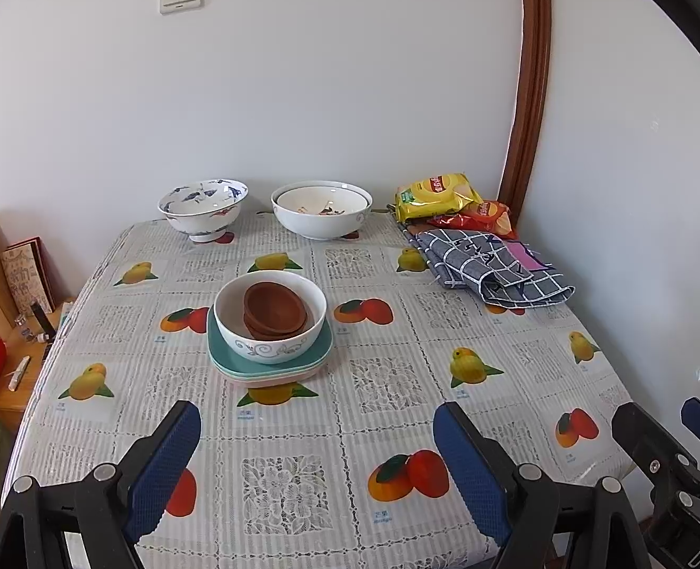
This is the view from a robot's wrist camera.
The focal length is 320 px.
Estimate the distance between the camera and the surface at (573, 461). Around 28.3 centimetres.
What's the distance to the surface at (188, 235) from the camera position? Close to 60.3 centimetres.
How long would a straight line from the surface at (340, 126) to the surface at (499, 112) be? My estimate is 42.7 centimetres.
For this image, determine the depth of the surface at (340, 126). About 66.2 centimetres.
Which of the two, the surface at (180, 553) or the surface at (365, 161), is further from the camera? Farther: the surface at (365, 161)
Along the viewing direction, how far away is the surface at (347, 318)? I'd say 44.7 centimetres.
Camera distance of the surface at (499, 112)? Close to 70.0 centimetres.
